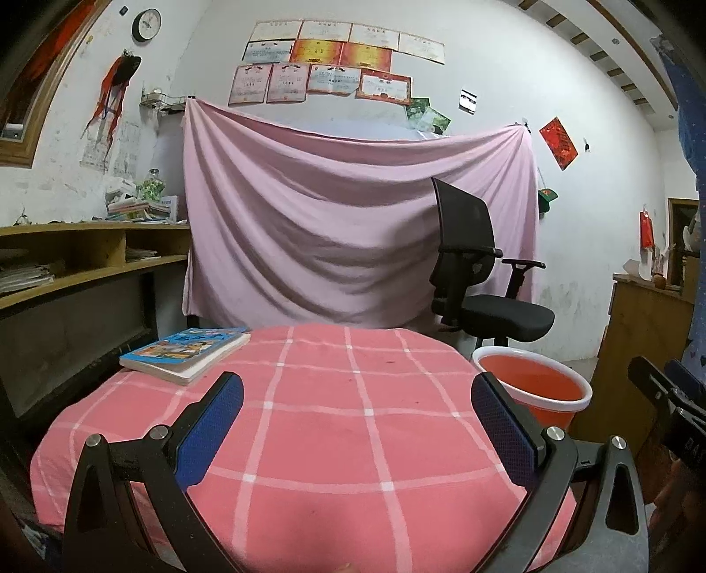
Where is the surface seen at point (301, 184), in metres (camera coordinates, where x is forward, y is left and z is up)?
(1.098, 0.230, 0.499)

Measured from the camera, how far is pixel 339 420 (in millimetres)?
250

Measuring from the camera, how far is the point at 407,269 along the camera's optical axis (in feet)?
4.02

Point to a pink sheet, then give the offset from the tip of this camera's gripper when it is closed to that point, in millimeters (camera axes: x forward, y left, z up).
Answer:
[335,225], offset (1000, 79, 347)

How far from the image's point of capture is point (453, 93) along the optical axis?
3.624 feet

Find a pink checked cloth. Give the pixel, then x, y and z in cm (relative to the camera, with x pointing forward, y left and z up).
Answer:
(317, 423), at (24.1, 3.5, -12.2)

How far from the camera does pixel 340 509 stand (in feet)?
0.48

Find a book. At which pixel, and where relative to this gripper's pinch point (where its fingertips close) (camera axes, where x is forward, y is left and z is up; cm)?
(185, 352), offset (17.7, 22.6, -3.9)

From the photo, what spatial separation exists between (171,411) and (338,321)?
1.00 m

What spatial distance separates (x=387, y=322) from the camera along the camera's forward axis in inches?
49.24

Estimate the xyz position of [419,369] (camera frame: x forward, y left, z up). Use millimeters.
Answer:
(397, -100, -109)

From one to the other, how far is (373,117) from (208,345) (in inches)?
49.21

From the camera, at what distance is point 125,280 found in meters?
0.94

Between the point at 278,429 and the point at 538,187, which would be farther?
the point at 538,187

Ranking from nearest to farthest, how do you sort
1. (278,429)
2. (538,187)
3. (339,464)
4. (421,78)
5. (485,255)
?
(339,464), (278,429), (485,255), (421,78), (538,187)

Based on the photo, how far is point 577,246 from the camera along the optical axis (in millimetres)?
1379

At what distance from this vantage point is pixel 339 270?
117.2 centimetres

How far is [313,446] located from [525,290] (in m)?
1.45

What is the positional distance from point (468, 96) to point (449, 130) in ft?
1.02

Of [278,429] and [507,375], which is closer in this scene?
[278,429]

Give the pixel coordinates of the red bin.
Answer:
(531, 387)
